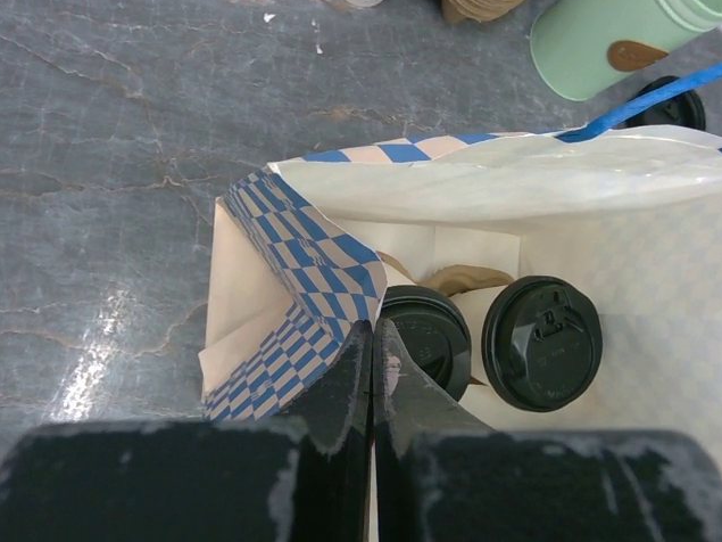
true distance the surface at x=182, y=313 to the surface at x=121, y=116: 5.9 inches
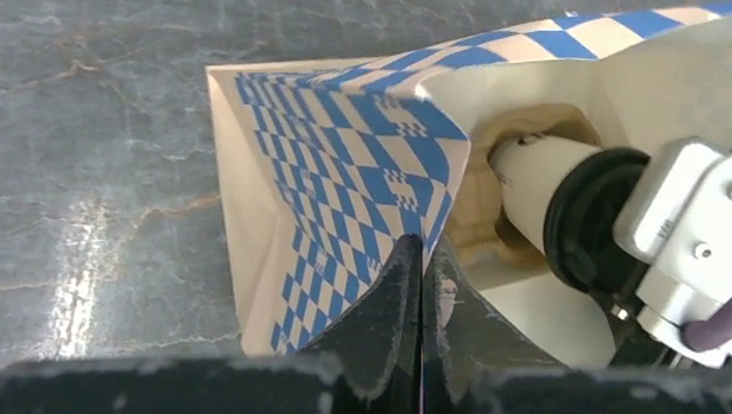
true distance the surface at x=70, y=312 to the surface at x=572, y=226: 11.2 inches
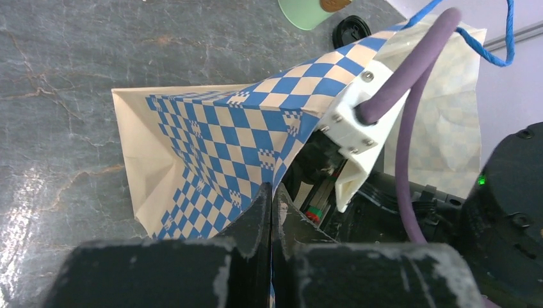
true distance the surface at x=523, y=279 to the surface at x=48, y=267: 14.7 inches
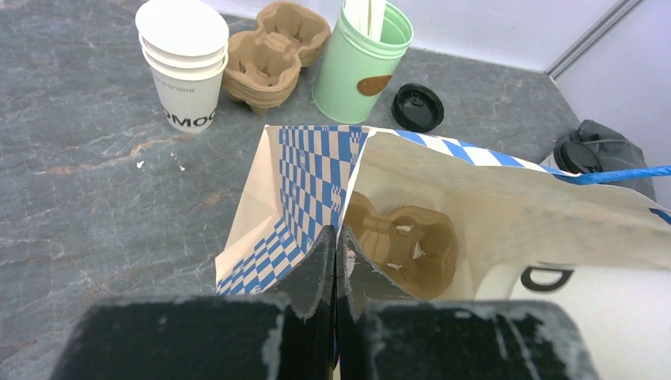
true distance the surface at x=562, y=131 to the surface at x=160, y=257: 32.9 inches
